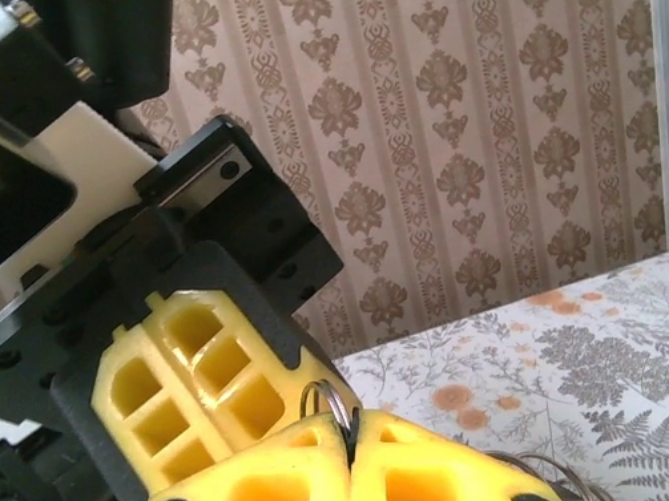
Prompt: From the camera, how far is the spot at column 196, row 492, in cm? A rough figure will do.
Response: 7 cm, roughly.

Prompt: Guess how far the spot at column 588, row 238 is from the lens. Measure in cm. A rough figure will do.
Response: About 75 cm.

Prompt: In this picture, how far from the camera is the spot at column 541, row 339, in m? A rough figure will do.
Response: Close to 0.57 m.

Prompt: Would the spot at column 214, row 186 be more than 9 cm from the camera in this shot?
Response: yes

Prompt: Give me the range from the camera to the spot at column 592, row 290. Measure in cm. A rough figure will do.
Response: It's 64 cm away.

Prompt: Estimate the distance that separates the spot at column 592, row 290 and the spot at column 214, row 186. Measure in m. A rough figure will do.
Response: About 0.61 m.

